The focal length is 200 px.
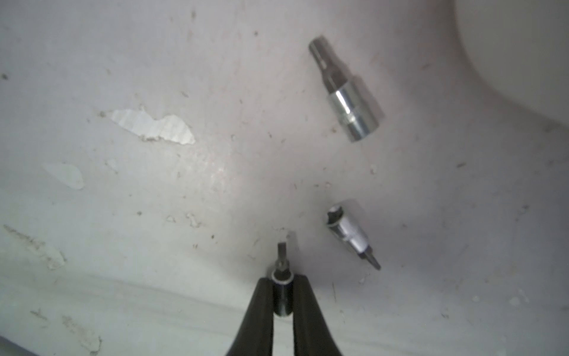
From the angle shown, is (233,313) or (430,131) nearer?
(430,131)

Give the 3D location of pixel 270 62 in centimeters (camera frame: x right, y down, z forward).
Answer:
(-0.4, -3.7, 7.1)

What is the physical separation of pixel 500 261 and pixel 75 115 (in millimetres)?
192

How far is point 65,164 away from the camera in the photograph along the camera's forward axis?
8.6 cm

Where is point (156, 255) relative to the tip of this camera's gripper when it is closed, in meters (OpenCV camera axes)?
(-0.062, -0.013, 0.003)

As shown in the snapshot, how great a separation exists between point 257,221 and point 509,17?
0.353ft

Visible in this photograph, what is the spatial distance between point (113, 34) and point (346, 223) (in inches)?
4.36

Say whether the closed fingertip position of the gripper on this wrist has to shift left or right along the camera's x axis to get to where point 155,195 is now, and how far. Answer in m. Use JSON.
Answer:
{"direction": "left", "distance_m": 0.057}

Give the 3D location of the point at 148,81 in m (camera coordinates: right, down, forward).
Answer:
(-0.050, -0.032, 0.075)

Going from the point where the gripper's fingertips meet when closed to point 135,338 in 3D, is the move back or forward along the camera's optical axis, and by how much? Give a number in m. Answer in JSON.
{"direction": "forward", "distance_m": 0.022}

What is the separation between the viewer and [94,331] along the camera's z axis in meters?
0.116

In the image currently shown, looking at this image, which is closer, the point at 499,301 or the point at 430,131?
the point at 430,131

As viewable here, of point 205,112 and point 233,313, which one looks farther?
point 233,313

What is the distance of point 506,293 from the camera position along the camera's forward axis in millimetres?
96

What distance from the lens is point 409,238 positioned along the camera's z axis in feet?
0.293

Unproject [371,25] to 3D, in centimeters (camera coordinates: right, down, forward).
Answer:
(3.0, -4.6, 6.6)

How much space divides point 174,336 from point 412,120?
0.158 metres

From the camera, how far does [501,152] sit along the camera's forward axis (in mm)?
77

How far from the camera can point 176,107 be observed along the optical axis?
7.7 centimetres

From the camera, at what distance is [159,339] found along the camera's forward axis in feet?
0.381

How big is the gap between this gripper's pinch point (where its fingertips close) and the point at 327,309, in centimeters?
2.9

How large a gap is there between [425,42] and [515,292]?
0.387 feet

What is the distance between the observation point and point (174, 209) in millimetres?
90

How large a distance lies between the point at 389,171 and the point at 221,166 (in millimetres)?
69

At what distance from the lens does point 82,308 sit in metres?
0.111
